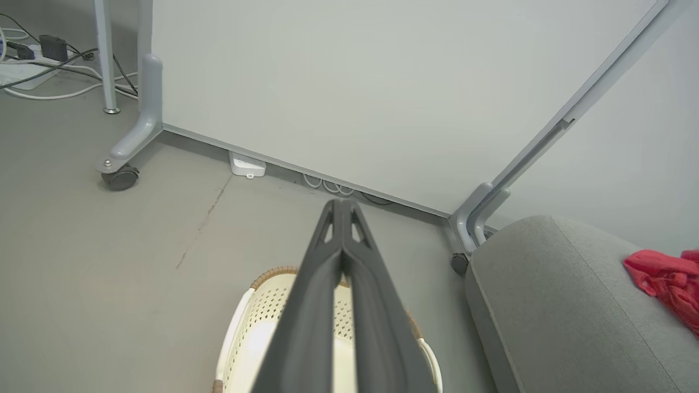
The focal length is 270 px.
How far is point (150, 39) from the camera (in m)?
0.552
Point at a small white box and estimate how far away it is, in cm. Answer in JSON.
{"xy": [248, 167], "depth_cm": 76.0}
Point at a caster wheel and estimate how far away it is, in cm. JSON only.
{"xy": [120, 180], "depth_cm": 56.0}
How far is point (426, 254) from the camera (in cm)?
84.1
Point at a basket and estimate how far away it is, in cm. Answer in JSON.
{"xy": [248, 353], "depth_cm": 44.4}
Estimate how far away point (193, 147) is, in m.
0.769
